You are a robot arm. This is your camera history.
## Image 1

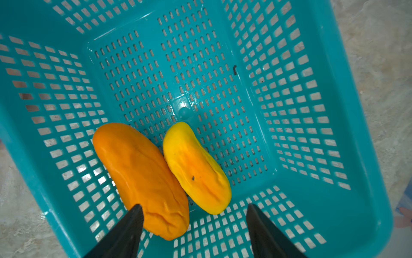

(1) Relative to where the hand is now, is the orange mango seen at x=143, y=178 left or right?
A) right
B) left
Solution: B) left
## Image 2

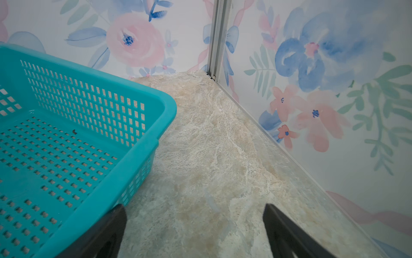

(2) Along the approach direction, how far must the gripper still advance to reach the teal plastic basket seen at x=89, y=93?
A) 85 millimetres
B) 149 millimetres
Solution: B) 149 millimetres
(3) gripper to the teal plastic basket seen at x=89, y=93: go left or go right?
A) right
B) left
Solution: B) left
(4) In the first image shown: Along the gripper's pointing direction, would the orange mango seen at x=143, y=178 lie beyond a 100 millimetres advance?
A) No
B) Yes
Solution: A) No
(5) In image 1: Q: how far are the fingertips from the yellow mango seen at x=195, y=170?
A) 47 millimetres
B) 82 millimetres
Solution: B) 82 millimetres
